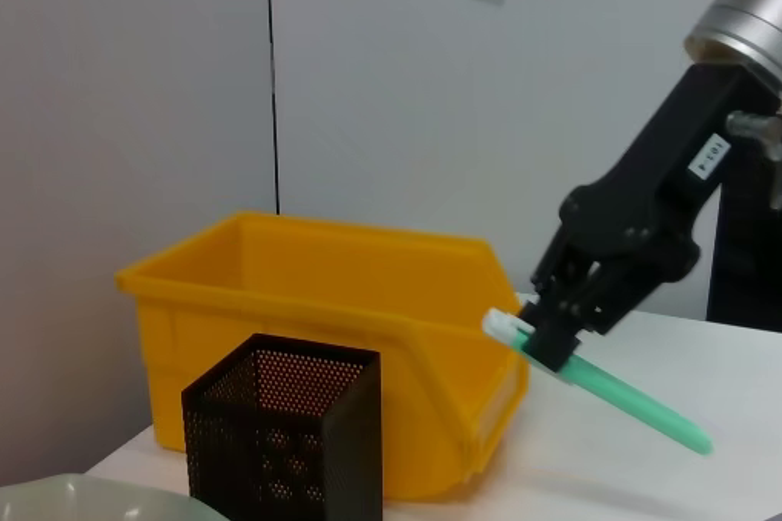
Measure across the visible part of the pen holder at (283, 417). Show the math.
Physical size ≈ 9.5 cm
Opposite edges: (189, 474), (381, 474)
Apparent size = 381 - 189 = 192 px
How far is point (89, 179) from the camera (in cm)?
62.0
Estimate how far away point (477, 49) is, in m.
0.803
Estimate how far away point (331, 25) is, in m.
0.830
